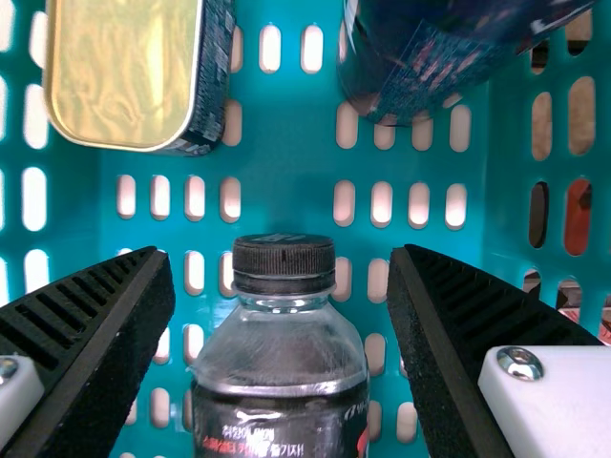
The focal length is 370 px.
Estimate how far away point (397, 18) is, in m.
0.08
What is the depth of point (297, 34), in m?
0.18
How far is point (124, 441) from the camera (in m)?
0.20
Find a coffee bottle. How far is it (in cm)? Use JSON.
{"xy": [284, 354], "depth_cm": 12.4}
